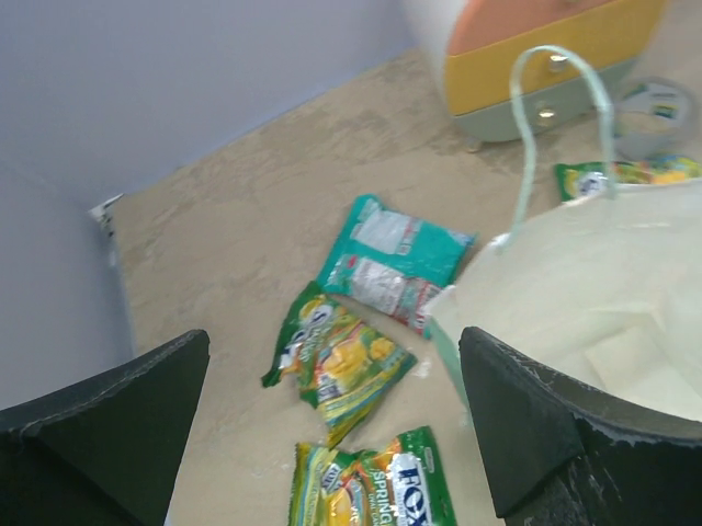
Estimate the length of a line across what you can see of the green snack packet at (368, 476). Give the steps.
True size ≈ 14.9 cm
Endpoints: (294, 476), (443, 476)
Apparent size = 443 - 294 = 149 px
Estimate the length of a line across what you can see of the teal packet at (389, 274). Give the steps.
True size ≈ 11.7 cm
Endpoints: (375, 308), (414, 218)
Apparent size = √((414 - 375)² + (308 - 218)²) = 98 px
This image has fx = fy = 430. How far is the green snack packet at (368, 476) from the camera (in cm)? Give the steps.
Distance from the camera = focal length · true size / apparent size = 430 · 14.9 / 149 = 43.0 cm
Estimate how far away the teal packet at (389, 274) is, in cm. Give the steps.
Distance from the camera = focal length · true size / apparent size = 430 · 11.7 / 98 = 51.3 cm
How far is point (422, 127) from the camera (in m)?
0.604
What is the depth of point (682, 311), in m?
0.380
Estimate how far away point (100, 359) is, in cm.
53.3
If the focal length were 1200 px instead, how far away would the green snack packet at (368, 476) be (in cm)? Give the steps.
Distance from the camera = focal length · true size / apparent size = 1200 · 14.9 / 149 = 120.0 cm
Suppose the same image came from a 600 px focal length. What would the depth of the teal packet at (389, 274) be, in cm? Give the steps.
Distance from the camera = focal length · true size / apparent size = 600 · 11.7 / 98 = 71.6 cm
